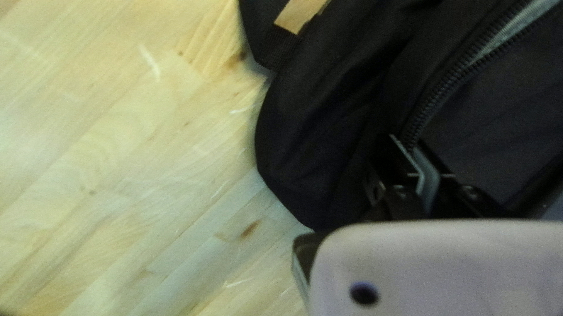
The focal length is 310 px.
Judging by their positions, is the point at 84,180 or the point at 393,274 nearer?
the point at 393,274

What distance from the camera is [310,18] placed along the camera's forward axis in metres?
0.197

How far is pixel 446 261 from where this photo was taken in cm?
7.0

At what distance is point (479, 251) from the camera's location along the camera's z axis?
0.236ft

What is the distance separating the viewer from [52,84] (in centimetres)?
14.9

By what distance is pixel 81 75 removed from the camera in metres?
0.153

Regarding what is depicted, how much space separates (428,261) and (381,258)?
0.010 meters

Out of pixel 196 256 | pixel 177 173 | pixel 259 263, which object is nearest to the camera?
pixel 177 173

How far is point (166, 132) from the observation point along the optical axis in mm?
194

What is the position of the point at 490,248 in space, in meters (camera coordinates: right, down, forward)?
(0.050, 0.023, 0.073)

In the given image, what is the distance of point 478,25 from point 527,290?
0.110 meters

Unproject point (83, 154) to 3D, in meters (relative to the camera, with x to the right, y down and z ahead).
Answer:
(-0.110, 0.000, 0.175)

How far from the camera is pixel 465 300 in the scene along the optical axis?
6.2 cm

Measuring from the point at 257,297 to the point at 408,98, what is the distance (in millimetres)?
326

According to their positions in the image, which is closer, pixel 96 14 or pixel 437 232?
pixel 437 232

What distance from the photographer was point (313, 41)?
0.183 meters

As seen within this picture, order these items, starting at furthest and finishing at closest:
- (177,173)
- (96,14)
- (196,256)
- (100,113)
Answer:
(196,256) → (177,173) → (100,113) → (96,14)

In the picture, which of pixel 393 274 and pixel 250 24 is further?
pixel 250 24

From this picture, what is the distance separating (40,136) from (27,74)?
0.109ft

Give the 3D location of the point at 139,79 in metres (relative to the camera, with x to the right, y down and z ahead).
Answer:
(-0.075, -0.040, 0.167)

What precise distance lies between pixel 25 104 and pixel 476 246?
19.0 centimetres

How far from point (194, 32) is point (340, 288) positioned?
0.495 feet

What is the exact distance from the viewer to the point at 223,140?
0.219 metres
